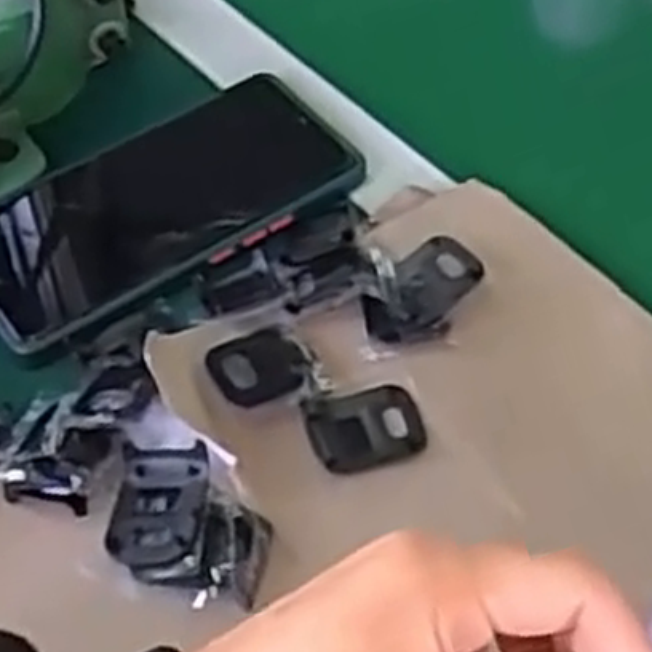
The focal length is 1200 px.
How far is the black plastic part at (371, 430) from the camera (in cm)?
41.5
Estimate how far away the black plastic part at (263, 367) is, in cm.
42.4
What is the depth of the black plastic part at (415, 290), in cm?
44.8
